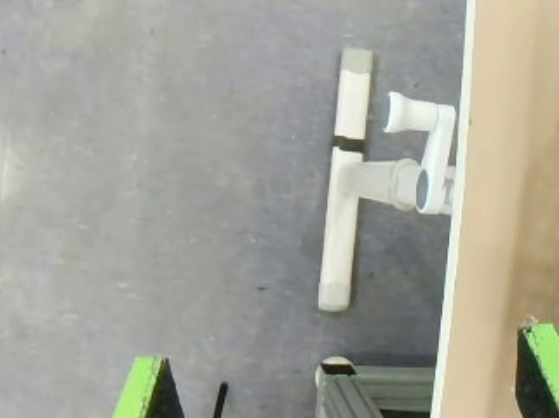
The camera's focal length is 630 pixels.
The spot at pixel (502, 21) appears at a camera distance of 35.3 centimeters.
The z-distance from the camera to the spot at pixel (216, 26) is 119.7 centimeters.
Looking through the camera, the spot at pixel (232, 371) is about 125.5 centimeters away.
